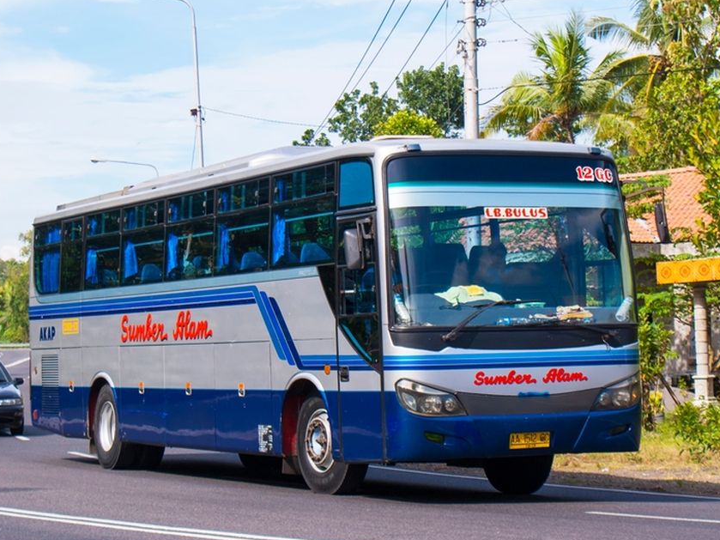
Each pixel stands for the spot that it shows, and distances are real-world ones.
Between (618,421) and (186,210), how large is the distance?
244 inches

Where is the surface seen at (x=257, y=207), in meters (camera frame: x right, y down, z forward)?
(-1.11, -0.68, 16.45)

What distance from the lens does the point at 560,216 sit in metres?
14.5

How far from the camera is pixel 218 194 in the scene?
17385 millimetres

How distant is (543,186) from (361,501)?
3511 mm

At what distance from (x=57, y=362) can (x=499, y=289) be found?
9.62 m

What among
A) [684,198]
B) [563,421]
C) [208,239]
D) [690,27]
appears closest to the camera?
[563,421]

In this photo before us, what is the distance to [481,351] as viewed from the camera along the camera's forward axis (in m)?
13.8

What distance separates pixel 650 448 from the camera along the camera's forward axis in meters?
21.1

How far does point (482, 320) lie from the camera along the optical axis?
13852 millimetres

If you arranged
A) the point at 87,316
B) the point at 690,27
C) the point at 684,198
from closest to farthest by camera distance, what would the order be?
the point at 87,316, the point at 684,198, the point at 690,27

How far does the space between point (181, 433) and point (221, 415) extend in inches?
44.5

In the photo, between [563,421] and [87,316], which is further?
[87,316]

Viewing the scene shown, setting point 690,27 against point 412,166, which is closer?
point 412,166

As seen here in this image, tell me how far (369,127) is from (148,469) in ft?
157

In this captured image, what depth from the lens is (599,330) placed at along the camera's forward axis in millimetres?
14302

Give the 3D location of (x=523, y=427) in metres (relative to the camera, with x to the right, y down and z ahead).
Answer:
(1.52, 1.46, 13.96)

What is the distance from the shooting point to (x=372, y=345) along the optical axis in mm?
14154

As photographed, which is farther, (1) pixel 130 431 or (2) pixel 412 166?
(1) pixel 130 431

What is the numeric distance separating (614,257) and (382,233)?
234 cm

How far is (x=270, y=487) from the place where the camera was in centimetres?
1679

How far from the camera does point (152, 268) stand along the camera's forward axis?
1888 cm

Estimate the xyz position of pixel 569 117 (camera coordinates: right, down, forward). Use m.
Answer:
(6.47, -4.72, 46.73)
